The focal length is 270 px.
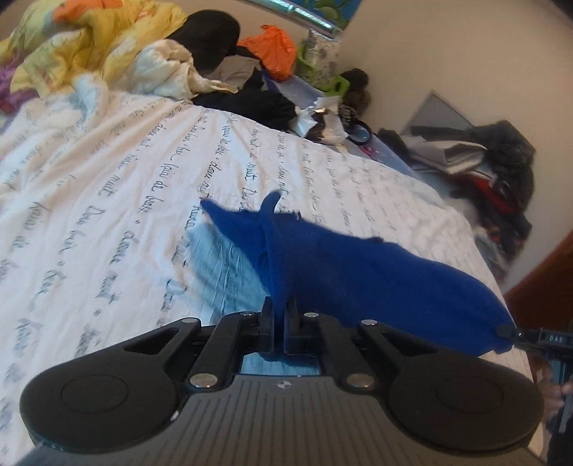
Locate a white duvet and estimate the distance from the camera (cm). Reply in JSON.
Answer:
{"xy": [107, 200], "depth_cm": 28.8}

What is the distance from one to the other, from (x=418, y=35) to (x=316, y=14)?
1070 millimetres

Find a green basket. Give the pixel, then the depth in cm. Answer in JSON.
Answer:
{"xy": [338, 86], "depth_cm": 222.6}

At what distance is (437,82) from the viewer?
1861mm

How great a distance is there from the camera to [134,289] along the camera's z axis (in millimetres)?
238

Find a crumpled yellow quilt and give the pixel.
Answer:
[72,46]

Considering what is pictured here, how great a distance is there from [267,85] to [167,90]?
19.50 inches

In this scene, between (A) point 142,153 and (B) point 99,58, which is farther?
(B) point 99,58

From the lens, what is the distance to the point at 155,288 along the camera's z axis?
0.250 meters

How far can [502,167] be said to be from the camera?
50.00 inches

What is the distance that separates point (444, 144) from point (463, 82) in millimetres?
978

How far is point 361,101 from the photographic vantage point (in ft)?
7.772

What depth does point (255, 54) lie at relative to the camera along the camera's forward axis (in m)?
1.062

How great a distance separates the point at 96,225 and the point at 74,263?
5.8cm

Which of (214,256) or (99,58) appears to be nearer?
(214,256)

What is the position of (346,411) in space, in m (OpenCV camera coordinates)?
(0.014, 0.038, 0.049)

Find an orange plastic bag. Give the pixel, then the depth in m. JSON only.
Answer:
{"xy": [271, 49], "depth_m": 1.155}

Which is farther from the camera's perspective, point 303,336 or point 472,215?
point 472,215

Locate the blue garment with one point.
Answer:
(357, 272)

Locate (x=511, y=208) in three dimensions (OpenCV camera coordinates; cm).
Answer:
(153.6, -20.3, 130.2)

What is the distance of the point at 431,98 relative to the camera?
1952mm

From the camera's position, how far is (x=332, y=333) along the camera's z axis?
8.7 centimetres
